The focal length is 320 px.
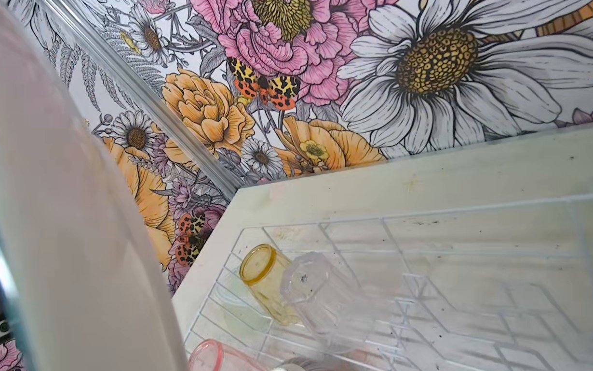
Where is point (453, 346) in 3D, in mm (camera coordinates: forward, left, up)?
(361, -154, -154)

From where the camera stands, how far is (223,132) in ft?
2.697

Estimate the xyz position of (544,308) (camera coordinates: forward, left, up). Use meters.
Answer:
(0.346, -0.221, -0.107)

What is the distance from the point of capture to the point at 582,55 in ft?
1.396

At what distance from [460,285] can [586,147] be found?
197 millimetres

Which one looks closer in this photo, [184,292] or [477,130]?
[477,130]

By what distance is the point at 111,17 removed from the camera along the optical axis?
0.674 m

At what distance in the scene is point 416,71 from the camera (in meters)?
0.505

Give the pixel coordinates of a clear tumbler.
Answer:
(320, 299)

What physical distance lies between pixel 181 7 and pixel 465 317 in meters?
0.618

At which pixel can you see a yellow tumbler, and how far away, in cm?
(260, 280), 42.6 cm

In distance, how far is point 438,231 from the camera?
46.4 cm

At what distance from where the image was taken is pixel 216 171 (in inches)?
37.31

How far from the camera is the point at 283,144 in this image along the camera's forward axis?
29.76 inches

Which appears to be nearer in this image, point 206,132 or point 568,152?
point 568,152

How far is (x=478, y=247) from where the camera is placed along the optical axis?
42.1 cm

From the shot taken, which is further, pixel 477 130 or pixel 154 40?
pixel 154 40

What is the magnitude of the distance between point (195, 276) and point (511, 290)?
0.618 metres

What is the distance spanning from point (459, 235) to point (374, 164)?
0.219 m
